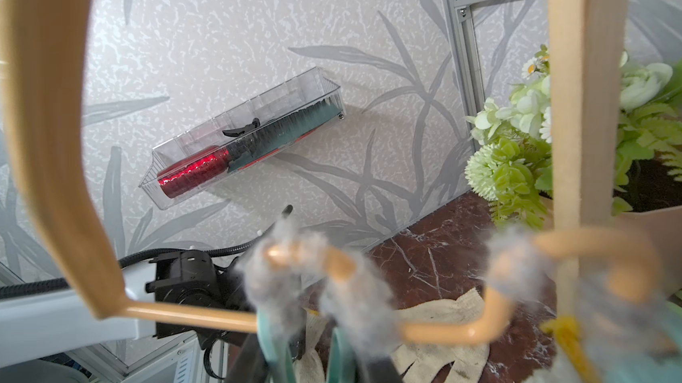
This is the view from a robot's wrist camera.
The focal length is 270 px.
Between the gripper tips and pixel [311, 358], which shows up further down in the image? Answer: pixel [311, 358]
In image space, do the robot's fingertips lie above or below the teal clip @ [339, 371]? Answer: above
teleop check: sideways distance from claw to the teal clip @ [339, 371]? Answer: right by 0.3 inches
